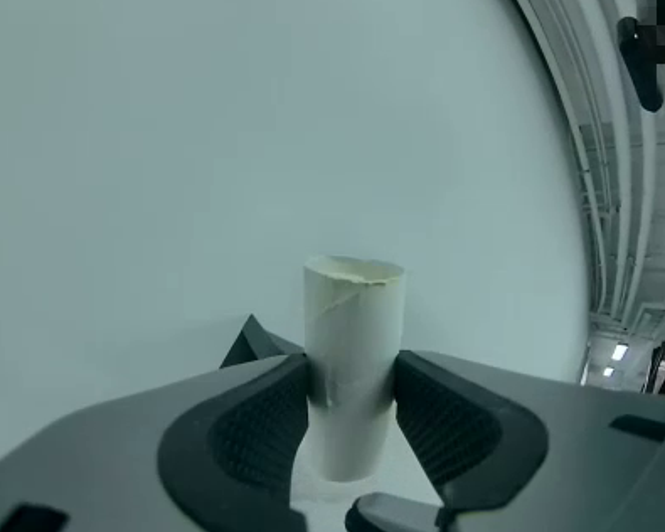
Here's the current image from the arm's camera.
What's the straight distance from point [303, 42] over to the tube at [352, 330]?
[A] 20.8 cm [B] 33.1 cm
[B]
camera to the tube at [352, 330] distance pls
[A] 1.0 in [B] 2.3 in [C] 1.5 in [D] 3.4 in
[D]
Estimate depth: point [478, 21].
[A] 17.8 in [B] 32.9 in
[A]
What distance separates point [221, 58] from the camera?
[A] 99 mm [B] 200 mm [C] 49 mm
[B]
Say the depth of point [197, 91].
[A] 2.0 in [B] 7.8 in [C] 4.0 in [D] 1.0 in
[B]
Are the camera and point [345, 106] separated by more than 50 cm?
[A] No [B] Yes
[A]
